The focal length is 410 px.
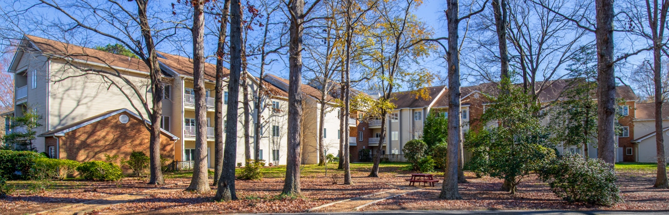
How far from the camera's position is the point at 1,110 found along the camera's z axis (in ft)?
132

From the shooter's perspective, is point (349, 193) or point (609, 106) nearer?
point (609, 106)

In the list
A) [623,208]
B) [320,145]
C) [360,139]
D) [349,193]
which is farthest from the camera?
[360,139]

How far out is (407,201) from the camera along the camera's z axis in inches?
508

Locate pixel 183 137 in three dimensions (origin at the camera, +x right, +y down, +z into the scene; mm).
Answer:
(-10816, 2173, 29391)

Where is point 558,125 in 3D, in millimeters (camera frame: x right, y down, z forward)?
(15014, 1225, 27484)

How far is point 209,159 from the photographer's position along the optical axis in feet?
108

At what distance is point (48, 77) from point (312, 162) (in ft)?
77.1

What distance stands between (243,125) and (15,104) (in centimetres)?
1471

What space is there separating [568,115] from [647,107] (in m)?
25.3

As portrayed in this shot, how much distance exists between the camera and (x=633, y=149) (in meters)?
42.4

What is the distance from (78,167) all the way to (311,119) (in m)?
22.7

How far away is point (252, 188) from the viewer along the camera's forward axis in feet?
55.0

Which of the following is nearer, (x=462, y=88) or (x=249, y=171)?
(x=249, y=171)

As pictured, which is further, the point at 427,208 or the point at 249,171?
the point at 249,171

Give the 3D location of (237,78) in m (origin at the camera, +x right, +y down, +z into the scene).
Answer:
(-3.04, -0.90, 12.91)

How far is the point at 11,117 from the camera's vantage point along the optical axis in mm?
22250

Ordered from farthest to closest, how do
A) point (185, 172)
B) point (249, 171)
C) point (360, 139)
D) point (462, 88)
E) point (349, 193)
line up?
1. point (360, 139)
2. point (462, 88)
3. point (185, 172)
4. point (249, 171)
5. point (349, 193)

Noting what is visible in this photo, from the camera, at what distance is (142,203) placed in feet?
41.2

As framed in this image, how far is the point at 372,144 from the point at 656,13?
117ft

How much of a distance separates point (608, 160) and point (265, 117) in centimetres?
2798

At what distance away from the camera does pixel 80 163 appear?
2106 centimetres

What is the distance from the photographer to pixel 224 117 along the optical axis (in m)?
33.2
